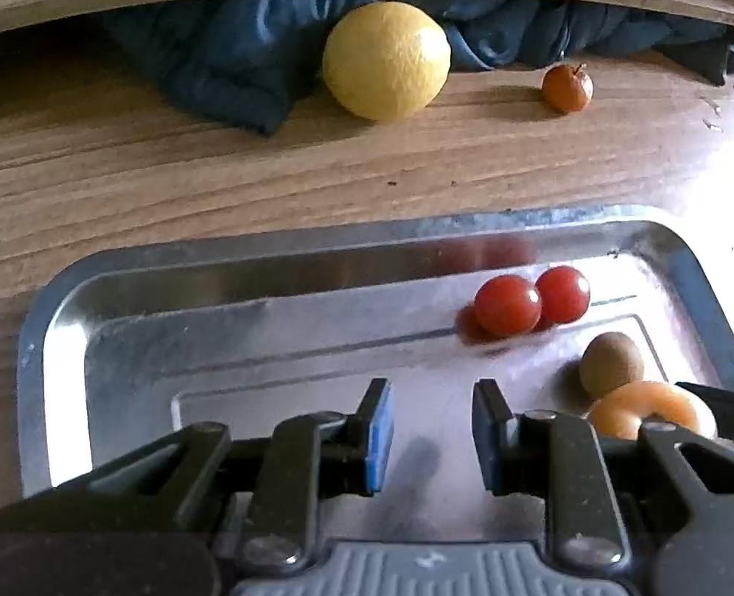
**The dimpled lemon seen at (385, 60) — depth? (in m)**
0.220

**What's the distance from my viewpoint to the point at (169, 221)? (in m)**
0.213

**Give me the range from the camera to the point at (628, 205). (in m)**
0.245

